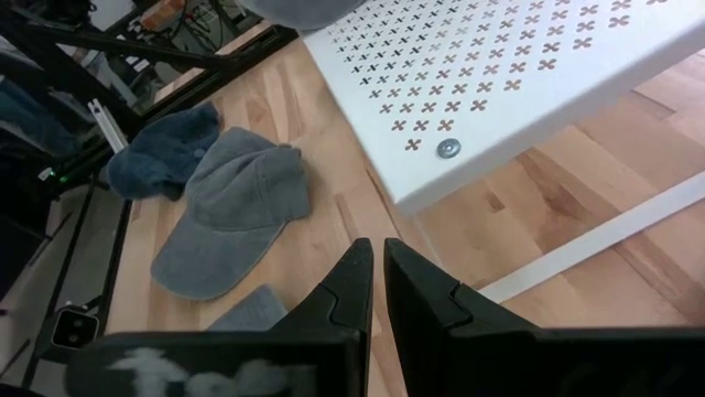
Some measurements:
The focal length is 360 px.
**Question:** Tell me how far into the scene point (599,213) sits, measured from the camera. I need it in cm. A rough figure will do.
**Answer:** Approx. 25 centimeters.

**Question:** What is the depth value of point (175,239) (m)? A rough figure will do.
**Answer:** Approx. 0.40 meters.

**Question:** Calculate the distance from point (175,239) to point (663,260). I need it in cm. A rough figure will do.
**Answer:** Approx. 43 centimeters.

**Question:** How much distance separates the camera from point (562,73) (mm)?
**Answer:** Approx. 136 millimeters.

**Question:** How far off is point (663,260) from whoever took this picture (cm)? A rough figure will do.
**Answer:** Approx. 22 centimeters.

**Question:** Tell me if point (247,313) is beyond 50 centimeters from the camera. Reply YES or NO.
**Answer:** NO.

